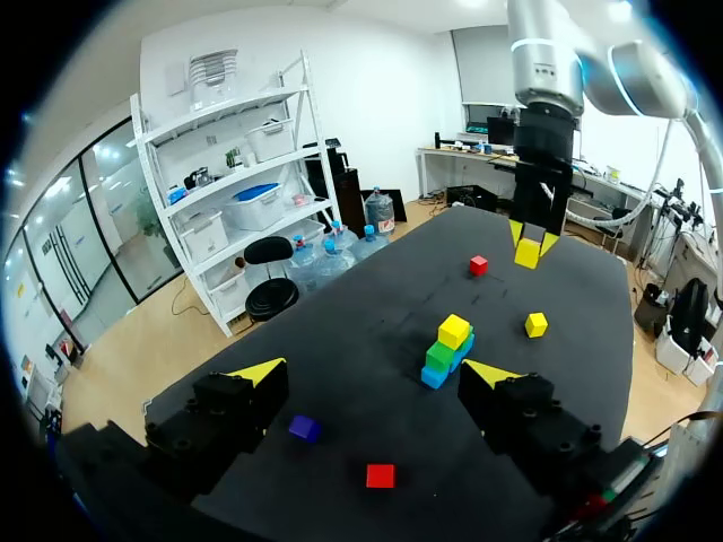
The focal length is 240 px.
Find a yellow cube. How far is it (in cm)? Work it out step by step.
Location: (455, 328)
Edge pixels: (443, 345), (462, 319)
Size in the image = sqrt((462 - 443)^2 + (345 - 319)^2) = 32 px
True size ≈ 4.2 cm
Depth = focal length * true size / size in the image = 240 * 4.2 / 32 = 31.5 cm
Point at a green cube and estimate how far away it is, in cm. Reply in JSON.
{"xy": [441, 356], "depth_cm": 29.1}
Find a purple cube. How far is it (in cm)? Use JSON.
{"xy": [305, 428], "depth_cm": 25.5}
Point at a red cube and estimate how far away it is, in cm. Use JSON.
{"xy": [380, 474], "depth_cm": 20.0}
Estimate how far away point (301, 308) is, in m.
0.493
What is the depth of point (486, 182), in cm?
281.1
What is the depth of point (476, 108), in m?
2.492
